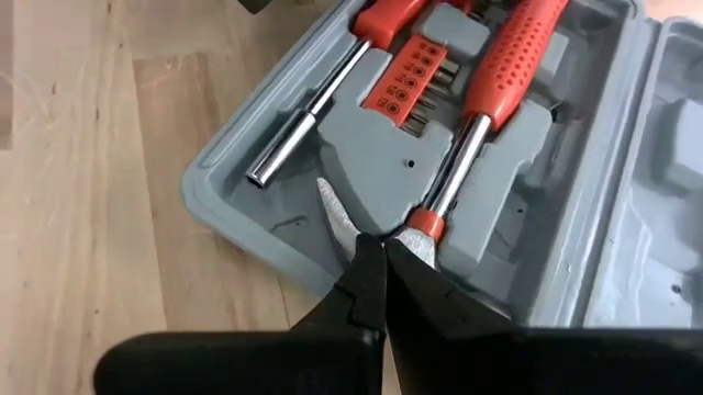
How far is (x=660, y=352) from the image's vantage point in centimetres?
3.5

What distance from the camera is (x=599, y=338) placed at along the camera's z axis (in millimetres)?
35

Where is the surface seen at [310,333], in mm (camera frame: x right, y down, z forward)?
(-4, 13, 35)

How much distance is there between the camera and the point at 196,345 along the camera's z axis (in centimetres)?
3.4

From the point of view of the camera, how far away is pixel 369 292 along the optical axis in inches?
2.80

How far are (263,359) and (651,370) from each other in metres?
0.039

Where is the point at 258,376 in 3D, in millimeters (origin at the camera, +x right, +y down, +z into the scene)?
(-9, 18, 35)

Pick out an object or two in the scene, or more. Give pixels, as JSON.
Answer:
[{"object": "red collar", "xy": [423, 226]}]

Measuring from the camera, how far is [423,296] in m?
0.069

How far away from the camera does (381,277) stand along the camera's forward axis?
0.079 metres

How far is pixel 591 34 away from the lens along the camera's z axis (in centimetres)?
17.8

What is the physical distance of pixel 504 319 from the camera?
0.203 feet
